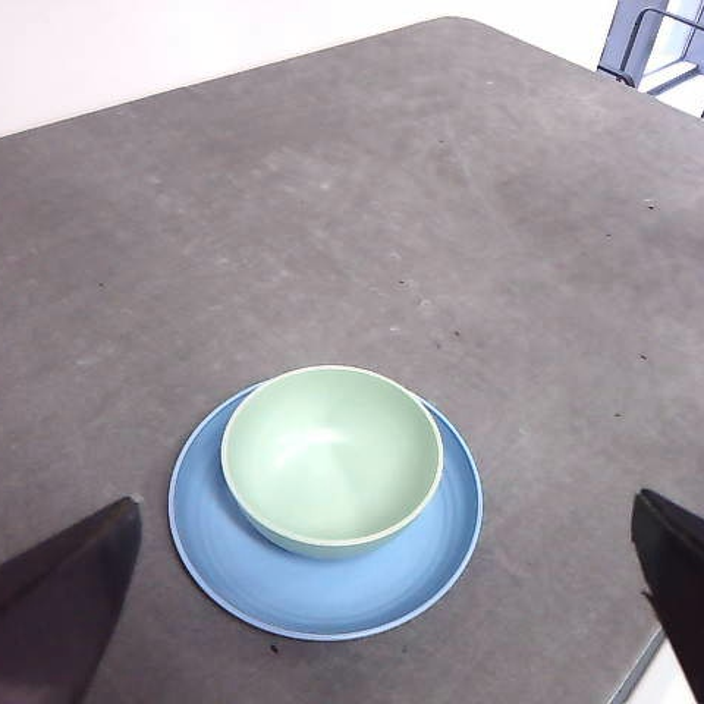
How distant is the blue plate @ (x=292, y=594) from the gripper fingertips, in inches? 12.2
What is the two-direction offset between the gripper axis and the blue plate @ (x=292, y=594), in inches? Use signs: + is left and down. +2.4, +8.2
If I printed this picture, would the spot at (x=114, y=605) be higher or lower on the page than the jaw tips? lower
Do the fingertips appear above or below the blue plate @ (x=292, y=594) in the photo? above
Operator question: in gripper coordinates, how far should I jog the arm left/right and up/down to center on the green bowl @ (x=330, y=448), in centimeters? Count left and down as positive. +4.3, +16.0
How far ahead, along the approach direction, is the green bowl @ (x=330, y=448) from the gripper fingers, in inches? 12.5
